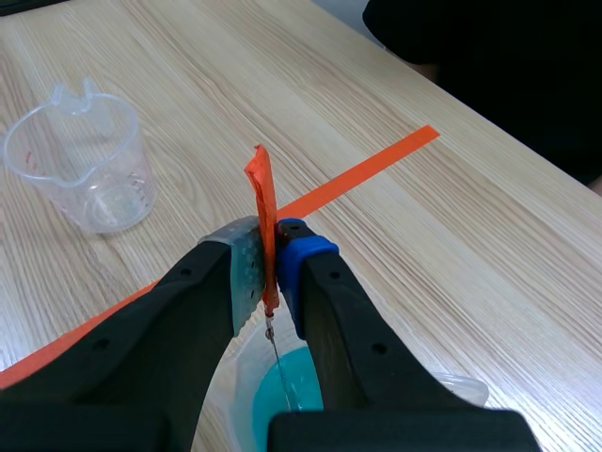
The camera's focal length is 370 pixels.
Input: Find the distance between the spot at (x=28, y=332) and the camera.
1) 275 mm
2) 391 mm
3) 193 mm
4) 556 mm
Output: 1
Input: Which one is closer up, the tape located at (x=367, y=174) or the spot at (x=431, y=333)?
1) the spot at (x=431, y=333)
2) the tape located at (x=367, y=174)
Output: 1
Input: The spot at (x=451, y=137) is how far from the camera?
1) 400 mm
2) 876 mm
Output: 1
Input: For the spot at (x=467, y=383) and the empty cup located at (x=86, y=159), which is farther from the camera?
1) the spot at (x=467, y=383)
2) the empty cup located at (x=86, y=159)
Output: 2
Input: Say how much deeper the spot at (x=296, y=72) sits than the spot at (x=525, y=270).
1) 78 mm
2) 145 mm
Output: 2
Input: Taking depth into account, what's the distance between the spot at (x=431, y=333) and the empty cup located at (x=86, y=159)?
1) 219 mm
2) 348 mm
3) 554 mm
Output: 2
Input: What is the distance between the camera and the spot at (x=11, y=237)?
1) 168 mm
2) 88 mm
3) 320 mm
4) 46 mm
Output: 3
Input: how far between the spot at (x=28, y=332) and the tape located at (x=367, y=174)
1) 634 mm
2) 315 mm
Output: 2
